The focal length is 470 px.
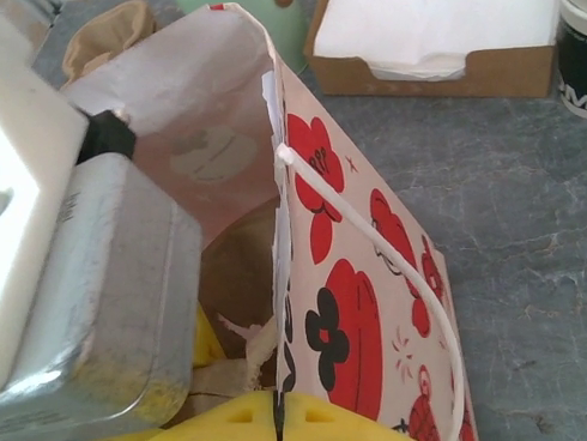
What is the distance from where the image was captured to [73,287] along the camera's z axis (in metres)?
0.063

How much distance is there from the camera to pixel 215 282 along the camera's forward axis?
9.55 inches

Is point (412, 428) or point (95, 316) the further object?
point (412, 428)

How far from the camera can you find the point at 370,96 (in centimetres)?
46.1

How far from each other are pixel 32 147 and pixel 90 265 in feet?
0.078

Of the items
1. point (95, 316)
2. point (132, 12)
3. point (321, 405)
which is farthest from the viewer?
point (132, 12)

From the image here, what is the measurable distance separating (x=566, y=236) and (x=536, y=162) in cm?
6.6

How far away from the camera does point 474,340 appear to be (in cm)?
33.3

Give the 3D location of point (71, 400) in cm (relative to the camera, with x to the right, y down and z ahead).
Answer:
(-2.9, 2.4, 6.0)

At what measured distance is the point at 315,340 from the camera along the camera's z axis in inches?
4.74

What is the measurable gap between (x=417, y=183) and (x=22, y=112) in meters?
0.360

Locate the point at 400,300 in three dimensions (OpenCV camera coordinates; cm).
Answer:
(4.4, 3.3, 19.3)

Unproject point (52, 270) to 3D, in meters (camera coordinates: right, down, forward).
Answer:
(-0.035, 0.007, 0.066)

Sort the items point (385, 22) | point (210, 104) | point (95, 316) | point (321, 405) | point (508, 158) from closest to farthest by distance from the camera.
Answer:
1. point (95, 316)
2. point (321, 405)
3. point (210, 104)
4. point (508, 158)
5. point (385, 22)

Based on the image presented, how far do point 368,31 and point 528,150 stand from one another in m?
0.173

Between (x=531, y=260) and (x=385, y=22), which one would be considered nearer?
(x=531, y=260)

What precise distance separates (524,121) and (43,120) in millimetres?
396

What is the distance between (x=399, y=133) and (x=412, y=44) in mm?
75

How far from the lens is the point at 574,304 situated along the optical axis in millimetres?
320

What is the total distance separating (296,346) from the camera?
0.360 feet

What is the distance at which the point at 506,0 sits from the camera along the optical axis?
1.287 ft

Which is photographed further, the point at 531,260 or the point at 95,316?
the point at 531,260

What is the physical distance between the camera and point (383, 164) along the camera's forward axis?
1.387 ft
